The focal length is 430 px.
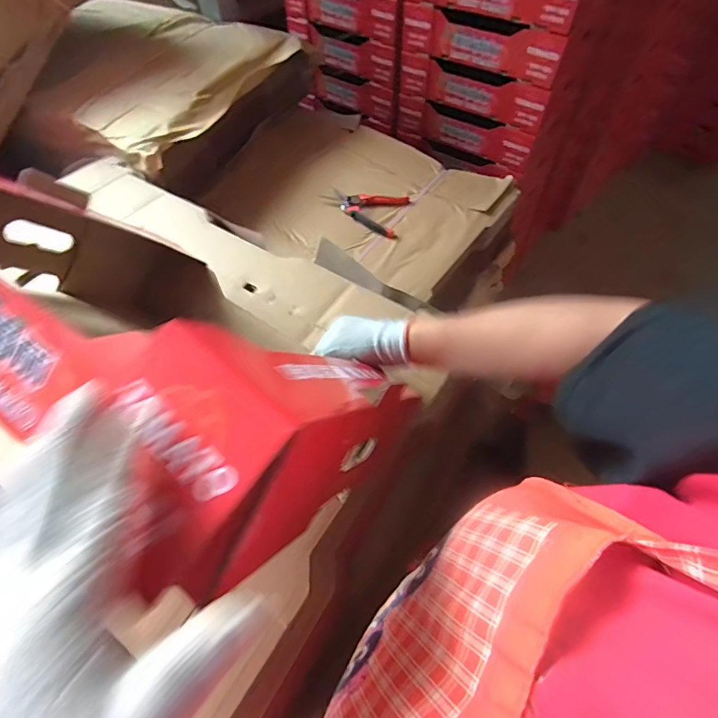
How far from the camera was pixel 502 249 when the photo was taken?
0.985 metres

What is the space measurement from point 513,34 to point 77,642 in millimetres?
1160

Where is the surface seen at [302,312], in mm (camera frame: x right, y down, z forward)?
(-78, -65, 589)

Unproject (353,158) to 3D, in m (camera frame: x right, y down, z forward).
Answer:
(-0.014, -0.460, 0.982)

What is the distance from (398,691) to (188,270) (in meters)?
0.480

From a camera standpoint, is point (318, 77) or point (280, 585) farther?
point (318, 77)

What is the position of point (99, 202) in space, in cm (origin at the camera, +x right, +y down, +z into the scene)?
(-42.3, -25.7, 69.7)

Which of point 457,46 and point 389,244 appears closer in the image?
point 389,244

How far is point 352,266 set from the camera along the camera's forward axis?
69.2cm

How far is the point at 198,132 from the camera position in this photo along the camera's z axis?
80.8 centimetres

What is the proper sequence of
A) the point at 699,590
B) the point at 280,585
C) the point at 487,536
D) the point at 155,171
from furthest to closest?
the point at 155,171
the point at 280,585
the point at 487,536
the point at 699,590

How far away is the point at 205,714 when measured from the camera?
0.361 metres

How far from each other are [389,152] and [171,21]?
0.583 m

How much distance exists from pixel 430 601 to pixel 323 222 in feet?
2.461

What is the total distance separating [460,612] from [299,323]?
42.4cm

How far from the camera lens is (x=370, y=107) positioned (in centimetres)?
124.4

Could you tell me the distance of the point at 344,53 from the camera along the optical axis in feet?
3.847

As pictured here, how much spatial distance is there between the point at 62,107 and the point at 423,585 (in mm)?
1105

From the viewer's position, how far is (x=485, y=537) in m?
0.230

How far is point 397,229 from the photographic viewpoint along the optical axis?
2.753 ft

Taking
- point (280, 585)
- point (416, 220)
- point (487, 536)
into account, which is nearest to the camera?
point (487, 536)

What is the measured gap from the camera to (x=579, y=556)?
7.08 inches

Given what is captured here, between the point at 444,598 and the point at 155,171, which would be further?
the point at 155,171
